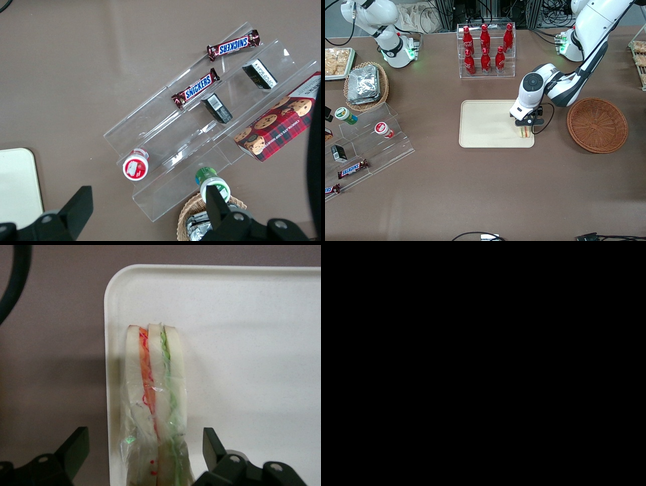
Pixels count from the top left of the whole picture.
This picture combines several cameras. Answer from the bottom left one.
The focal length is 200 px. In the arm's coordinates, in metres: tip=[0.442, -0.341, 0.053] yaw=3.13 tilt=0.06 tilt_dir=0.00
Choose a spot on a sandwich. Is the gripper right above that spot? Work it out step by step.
Sandwich: pixel (155, 405)
Where the gripper would land: (147, 430)
Error right in the picture ≈ 0.008 m
Error up in the picture ≈ 0.027 m
Picture right, in the arm's axes = (cos(yaw), sin(yaw)) = (cos(3.13), sin(3.13)) = (-1.000, 0.012)
Picture up, in the arm's axes = (-sin(yaw), cos(yaw)) = (-0.012, -1.000)
Move = error right · picture right + error up · picture up = 0.008 · (-1.000, 0.012) + 0.027 · (-0.012, -1.000) = (-0.008, -0.027) m
New position = tip + move = (0.442, -0.341) + (-0.008, -0.027) = (0.434, -0.368) m
Length of the move = √((-0.008)² + (-0.027)²) = 0.028 m
Lined up (within 0.02 m)? 0.028 ≥ 0.02, so no
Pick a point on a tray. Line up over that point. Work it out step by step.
Tray: pixel (240, 336)
Where the gripper would land: (147, 430)
Error right in the picture ≈ 0.089 m
Error up in the picture ≈ 0.077 m
Picture right, in the arm's axes = (cos(yaw), sin(yaw)) = (cos(3.13), sin(3.13)) = (-1.000, 0.012)
Picture up, in the arm's axes = (-sin(yaw), cos(yaw)) = (-0.012, -1.000)
Move = error right · picture right + error up · picture up = 0.089 · (-1.000, 0.012) + 0.077 · (-0.012, -1.000) = (-0.090, -0.076) m
New position = tip + move = (0.442, -0.341) + (-0.090, -0.076) = (0.352, -0.417) m
Length of the move = √((-0.090)² + (-0.076)²) = 0.118 m
Lined up already (within 0.02 m)? 0.118 ≥ 0.02, so no
